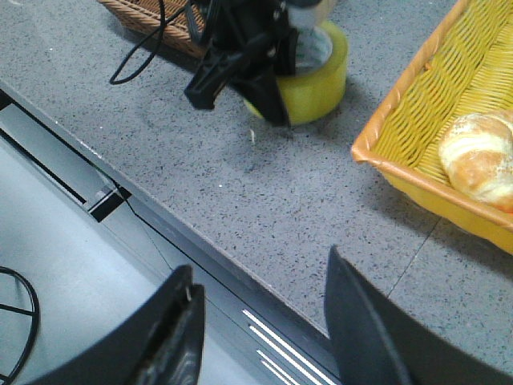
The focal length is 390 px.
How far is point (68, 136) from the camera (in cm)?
44.7
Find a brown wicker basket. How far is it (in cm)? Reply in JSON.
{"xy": [139, 15], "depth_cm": 44.7}
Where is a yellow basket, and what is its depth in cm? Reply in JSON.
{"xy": [458, 75], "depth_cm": 40.5}
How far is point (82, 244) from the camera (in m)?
1.34
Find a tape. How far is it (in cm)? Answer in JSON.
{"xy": [313, 92], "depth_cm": 36.8}
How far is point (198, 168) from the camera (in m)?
0.40
